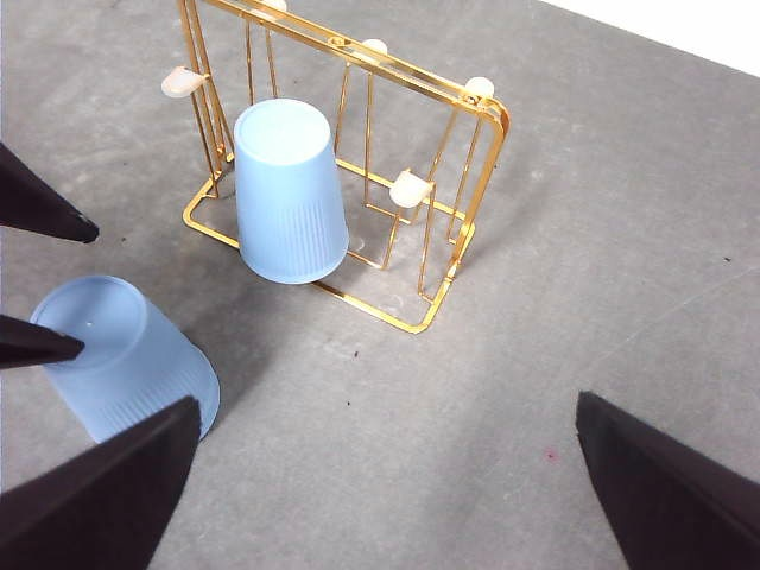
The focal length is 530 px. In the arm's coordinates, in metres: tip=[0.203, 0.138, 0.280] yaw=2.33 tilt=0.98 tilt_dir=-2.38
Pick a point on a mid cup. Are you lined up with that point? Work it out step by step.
Mid cup: pixel (285, 196)
Spot straight below the gripper: (381, 568)
Offset right in the picture ≈ -0.063 m
Offset up in the picture ≈ 0.180 m
Picture right, in the arm's axes = (cos(yaw), sin(yaw)) = (cos(2.33), sin(2.33)) = (-0.688, 0.725)
Picture up, in the arm's axes = (-sin(yaw), cos(yaw)) = (-0.725, -0.688)
Move = offset right × picture right + offset up × picture up = -0.063 × (-0.688, 0.725) + 0.180 × (-0.725, -0.688) = (-0.087, -0.170) m
Target = tip + move = (0.203, 0.138) + (-0.087, -0.170) = (0.116, -0.032) m
Distance to move = √((-0.087)² + (-0.170)²) = 0.191 m
Lined up (within 0.02 m)? 0.191 ≥ 0.02, so no
